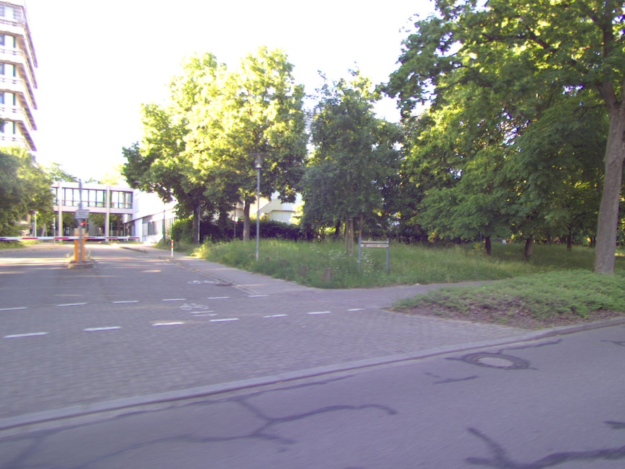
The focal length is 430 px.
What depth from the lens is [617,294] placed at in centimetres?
986

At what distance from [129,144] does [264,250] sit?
17.2 metres

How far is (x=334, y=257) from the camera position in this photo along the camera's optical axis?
13.1m

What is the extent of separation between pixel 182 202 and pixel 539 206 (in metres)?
23.4

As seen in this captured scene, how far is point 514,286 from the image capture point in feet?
29.2

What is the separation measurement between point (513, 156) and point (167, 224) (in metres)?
34.2

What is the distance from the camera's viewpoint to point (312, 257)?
1409 cm

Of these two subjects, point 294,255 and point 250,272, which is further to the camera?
point 294,255

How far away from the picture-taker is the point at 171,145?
2828 centimetres

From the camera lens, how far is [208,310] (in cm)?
806

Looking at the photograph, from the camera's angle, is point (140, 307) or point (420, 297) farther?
point (420, 297)

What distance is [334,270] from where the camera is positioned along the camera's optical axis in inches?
490

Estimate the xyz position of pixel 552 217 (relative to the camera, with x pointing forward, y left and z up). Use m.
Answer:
(18.88, -10.39, 0.69)

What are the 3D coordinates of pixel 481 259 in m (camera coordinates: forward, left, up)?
(16.97, -6.61, -0.95)

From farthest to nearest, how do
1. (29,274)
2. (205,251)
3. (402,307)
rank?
(205,251), (29,274), (402,307)

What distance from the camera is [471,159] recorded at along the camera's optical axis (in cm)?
2094

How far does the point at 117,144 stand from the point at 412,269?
2335cm

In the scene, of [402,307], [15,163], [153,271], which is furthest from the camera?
[15,163]

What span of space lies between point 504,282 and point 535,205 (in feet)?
33.5

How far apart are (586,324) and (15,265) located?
17.1m

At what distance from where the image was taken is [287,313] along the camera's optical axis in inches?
314

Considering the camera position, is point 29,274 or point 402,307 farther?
point 29,274

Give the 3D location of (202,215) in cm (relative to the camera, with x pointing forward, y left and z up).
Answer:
(3712, 960, 158)
